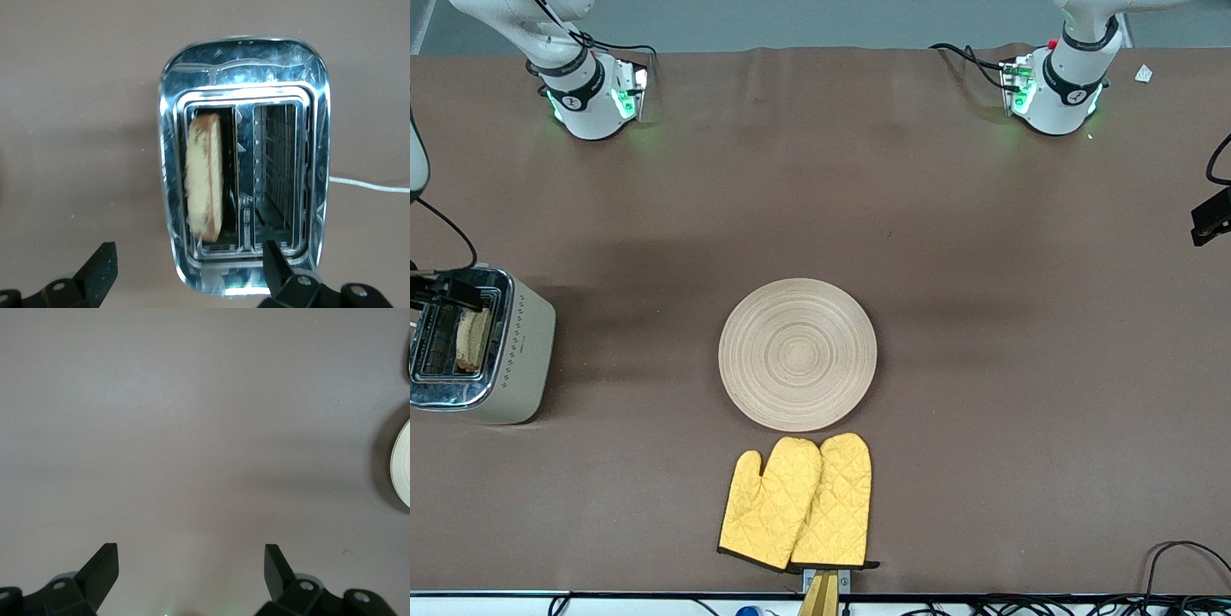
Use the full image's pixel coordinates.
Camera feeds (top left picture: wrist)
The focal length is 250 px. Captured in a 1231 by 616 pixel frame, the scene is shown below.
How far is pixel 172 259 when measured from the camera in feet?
1.45

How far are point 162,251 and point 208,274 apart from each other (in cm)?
21.6

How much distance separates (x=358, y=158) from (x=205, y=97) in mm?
320

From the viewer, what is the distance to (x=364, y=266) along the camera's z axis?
442 millimetres

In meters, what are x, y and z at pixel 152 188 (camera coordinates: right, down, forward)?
(-0.091, 0.057, 0.416)

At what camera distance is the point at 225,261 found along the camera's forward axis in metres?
0.24

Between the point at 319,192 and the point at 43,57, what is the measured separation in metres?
0.42

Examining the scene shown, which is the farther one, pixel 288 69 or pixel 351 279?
pixel 351 279

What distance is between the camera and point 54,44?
1.212 feet

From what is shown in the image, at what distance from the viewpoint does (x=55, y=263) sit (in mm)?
446

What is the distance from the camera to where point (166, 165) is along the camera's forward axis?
0.739ft

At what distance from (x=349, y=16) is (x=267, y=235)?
0.34 m

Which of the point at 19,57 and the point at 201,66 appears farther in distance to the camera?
the point at 19,57

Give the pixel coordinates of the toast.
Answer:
(205, 192)

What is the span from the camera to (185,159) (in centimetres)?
22.2

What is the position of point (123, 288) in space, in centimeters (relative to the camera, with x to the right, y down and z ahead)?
(-15.3, 24.7, 45.6)

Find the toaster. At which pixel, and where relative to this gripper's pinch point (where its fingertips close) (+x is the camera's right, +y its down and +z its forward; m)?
[243, 61], offset (0.040, -0.135, 0.035)

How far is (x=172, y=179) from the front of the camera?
22.7 centimetres

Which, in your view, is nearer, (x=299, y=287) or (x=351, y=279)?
(x=299, y=287)
